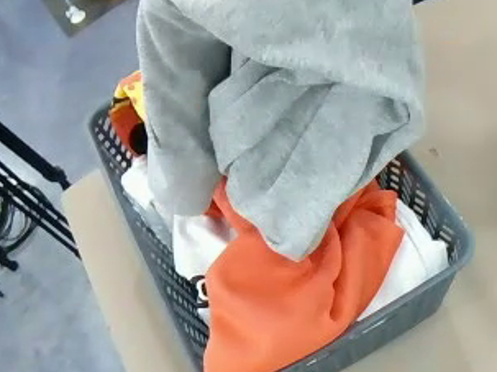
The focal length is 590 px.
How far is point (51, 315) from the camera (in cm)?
159.5
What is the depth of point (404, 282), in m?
0.441
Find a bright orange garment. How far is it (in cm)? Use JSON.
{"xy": [276, 307], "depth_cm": 38.9}
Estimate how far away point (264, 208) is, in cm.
38.0
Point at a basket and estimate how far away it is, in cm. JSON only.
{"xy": [430, 212], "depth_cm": 44.4}
